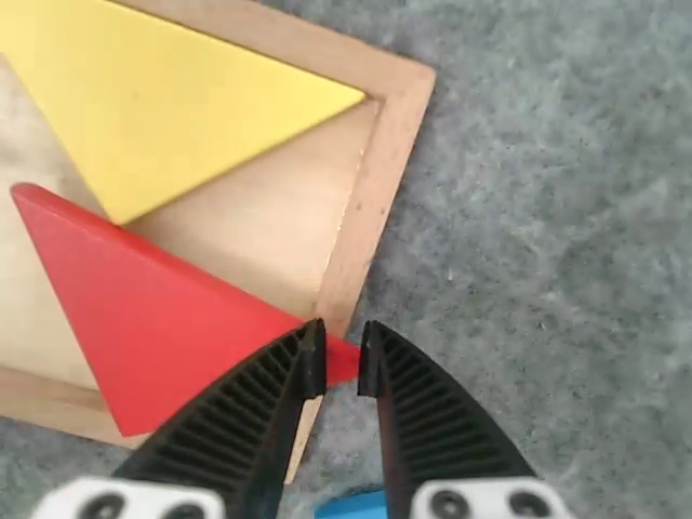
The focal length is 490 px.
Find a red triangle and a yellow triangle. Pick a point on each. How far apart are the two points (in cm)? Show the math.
Red triangle: at (142, 314), depth ≈ 11.8 cm
Yellow triangle: at (163, 108), depth ≈ 11.4 cm
Gap across the image ≈ 4.9 cm
Depth gap = 11.8 - 11.4 = 0.4 cm
Straight-line distance = sqrt(gap across the image^2 + depth gap^2) = sqrt(4.9^2 + 0.4^2) = 4.9 cm
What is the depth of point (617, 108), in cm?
12.4
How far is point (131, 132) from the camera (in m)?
0.12
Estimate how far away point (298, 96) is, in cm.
11.4
